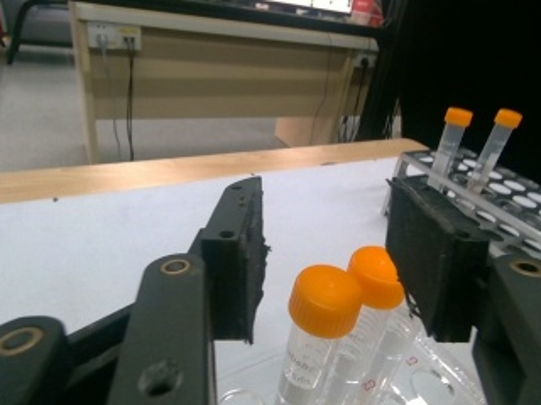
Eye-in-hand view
**What's the distance to pixel (119, 183) from the camera position?**
Measured from the camera, pixel (119, 183) is 41.5 cm away.

**Please compare pixel (387, 171) and pixel (474, 262) and say which is nearer to the camera.**
Between pixel (387, 171) and pixel (474, 262), the one closer to the camera is pixel (474, 262).

**Estimate the distance between the camera and pixel (526, 154).**
The distance from the camera to pixel (526, 154) is 107.7 cm.

**Is pixel (48, 39) or pixel (257, 145) the nearer one?**
For pixel (48, 39) versus pixel (257, 145), closer to the camera is pixel (257, 145).

**How much distance separates the camera from pixel (66, 189)?**
Looking through the camera, pixel (66, 189) is about 38.7 cm away.

**Quick check: how far is pixel (474, 262) from pixel (48, 39)?**
Taking depth into account, pixel (474, 262) and pixel (48, 39) are 402.6 cm apart.

